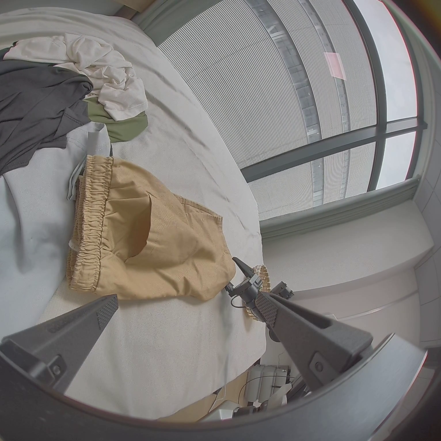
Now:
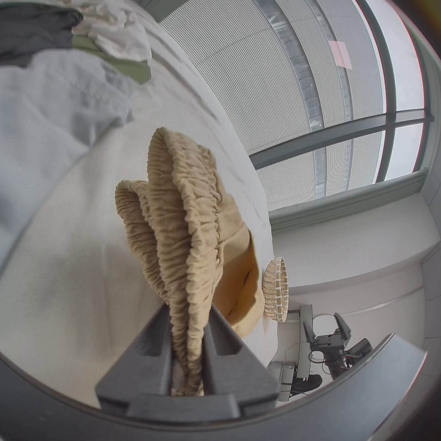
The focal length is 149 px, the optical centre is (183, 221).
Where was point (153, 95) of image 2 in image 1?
[149, 141]
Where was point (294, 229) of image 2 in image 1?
[290, 237]
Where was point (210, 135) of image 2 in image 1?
[199, 163]
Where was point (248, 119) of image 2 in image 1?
[242, 134]
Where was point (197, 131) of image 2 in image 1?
[185, 164]
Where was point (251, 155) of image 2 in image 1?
[246, 168]
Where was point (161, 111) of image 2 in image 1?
[155, 155]
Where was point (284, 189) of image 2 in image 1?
[278, 199]
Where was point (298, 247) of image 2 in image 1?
[293, 254]
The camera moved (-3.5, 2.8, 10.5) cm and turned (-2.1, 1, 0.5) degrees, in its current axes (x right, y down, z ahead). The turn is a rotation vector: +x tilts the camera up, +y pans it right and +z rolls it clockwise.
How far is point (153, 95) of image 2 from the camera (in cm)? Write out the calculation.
In image 1: (149, 141)
Lens distortion: too large to triangulate
Depth by eye ≈ 22.3 cm
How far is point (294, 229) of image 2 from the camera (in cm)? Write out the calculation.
In image 1: (290, 237)
Lens distortion: too large to triangulate
Depth by eye ≈ 165.3 cm
